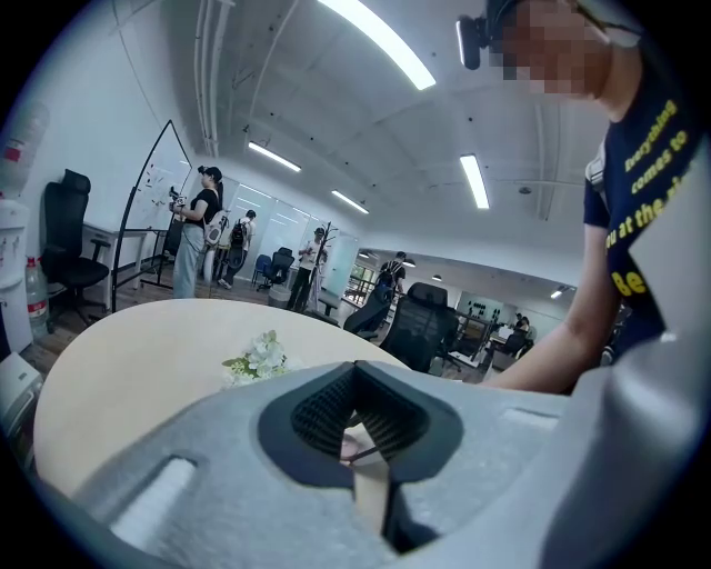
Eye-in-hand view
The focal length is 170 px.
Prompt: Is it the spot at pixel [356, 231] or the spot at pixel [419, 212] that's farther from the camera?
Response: spot at pixel [356, 231]

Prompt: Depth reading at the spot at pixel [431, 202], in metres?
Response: 4.21

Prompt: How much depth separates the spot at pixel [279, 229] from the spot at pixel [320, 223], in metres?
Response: 0.68

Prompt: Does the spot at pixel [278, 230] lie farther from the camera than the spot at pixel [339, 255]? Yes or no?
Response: No

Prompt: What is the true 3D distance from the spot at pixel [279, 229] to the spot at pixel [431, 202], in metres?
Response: 4.28

